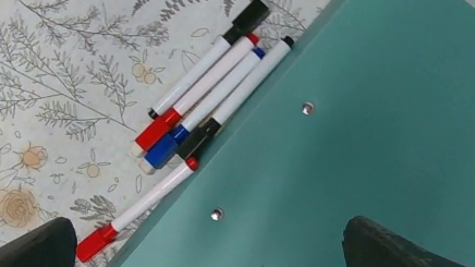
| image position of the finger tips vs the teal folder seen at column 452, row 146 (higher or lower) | lower |
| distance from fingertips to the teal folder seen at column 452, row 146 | 8 inches |
